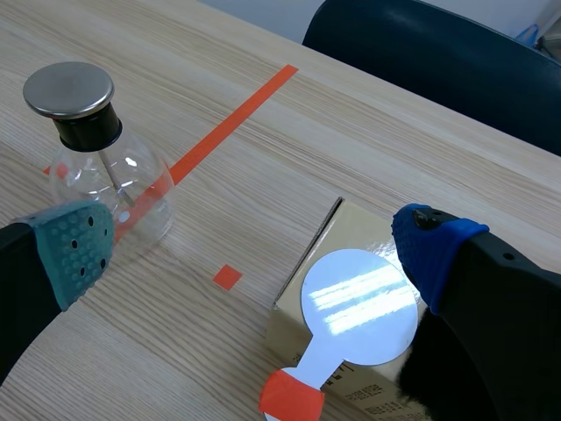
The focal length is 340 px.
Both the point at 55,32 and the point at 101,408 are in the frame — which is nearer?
the point at 101,408

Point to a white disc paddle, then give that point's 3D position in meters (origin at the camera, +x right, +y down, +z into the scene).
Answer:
[359, 308], at (0.044, 0.060, 0.206)

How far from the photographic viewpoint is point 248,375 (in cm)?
27.1

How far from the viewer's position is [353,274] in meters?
0.22

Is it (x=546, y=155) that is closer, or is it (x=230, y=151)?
(x=230, y=151)

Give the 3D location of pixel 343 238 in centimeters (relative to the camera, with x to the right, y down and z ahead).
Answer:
(3.9, 2.0, 23.2)

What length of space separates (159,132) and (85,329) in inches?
8.81

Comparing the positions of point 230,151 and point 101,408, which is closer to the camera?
point 101,408

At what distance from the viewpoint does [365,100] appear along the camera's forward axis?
1.569ft

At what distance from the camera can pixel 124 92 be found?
42.9cm

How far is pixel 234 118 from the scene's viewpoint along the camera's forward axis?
42.6 centimetres

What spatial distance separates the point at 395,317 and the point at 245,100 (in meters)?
0.34

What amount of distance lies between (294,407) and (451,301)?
12.0 centimetres

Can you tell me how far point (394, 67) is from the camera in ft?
1.77

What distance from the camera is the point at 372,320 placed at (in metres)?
0.20

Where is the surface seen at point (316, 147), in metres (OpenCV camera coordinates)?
(0.037, -0.073, 0.416)

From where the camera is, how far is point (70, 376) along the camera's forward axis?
255mm

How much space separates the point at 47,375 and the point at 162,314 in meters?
0.09
